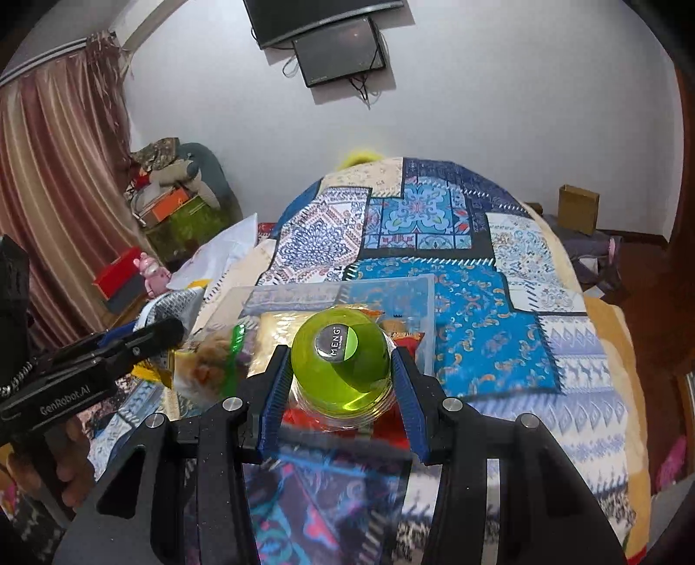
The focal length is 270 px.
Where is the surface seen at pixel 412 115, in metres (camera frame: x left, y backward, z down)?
(-0.344, -1.043, -0.816)

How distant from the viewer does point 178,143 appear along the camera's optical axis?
1.424 m

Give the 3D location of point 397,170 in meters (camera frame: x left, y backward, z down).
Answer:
(-0.130, -0.555, -0.267)

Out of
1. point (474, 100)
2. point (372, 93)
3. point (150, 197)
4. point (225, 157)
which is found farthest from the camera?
point (225, 157)

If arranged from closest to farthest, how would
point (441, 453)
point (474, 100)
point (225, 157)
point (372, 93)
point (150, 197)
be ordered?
point (441, 453), point (474, 100), point (372, 93), point (150, 197), point (225, 157)

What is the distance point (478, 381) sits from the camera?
21.8 centimetres

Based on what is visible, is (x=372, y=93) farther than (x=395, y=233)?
Yes

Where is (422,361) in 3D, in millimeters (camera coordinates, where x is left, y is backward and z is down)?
(-60, -182, 52)

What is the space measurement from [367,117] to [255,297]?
1.117 metres

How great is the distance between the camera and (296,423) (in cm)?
15.9

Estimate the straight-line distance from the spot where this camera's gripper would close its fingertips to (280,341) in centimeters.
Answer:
8.9

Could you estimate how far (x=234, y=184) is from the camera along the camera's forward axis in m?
1.583

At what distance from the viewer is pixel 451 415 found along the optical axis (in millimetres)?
70

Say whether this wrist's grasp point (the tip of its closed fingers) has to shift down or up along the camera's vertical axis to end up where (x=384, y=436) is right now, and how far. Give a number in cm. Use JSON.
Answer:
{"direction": "down", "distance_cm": 4.9}

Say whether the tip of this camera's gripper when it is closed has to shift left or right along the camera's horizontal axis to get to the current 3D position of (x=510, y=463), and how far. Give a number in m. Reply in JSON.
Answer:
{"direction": "right", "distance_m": 0.050}

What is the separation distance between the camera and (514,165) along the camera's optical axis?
1.023 metres

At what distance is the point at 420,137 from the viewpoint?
111.0 centimetres

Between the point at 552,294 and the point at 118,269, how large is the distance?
4.469 feet

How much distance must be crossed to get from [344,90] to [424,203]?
38.63 inches

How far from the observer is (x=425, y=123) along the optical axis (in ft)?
3.448

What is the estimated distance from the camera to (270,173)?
1.470m

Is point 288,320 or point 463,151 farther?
point 463,151

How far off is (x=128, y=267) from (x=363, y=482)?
1207 millimetres

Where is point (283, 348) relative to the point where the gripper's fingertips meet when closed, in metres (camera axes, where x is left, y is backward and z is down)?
(0.025, 0.017, -0.011)

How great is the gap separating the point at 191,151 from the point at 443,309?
1779 millimetres

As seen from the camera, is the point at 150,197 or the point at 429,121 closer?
the point at 429,121
